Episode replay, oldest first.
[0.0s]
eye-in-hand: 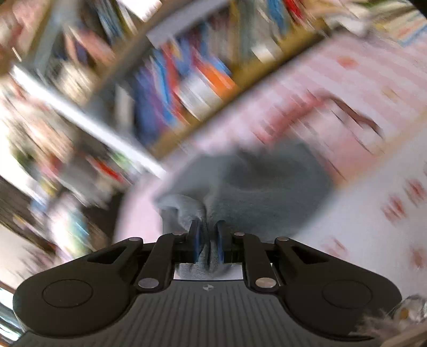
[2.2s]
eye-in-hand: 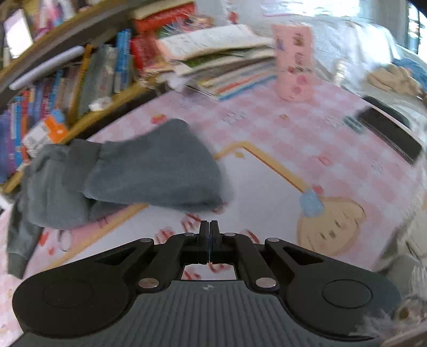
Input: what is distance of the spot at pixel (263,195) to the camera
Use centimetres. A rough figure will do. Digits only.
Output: 24
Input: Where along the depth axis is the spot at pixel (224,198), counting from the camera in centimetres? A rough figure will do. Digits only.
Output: 25
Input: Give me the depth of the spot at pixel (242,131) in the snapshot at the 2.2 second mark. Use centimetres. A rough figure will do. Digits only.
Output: 33
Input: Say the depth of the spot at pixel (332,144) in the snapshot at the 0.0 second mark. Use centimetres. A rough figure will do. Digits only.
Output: 25
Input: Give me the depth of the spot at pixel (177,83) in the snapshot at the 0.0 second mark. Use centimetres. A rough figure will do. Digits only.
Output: 52
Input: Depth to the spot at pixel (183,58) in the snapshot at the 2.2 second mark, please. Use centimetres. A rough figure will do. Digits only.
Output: 39
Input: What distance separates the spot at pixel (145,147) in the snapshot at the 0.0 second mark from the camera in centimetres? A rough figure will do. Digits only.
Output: 67
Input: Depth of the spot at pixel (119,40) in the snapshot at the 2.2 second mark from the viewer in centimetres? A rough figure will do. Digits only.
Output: 45
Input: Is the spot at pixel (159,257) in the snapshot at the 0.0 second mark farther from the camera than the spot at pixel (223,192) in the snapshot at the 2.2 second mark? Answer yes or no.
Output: No.
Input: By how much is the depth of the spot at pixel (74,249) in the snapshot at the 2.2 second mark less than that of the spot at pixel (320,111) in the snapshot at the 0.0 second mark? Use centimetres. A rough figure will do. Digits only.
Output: 4
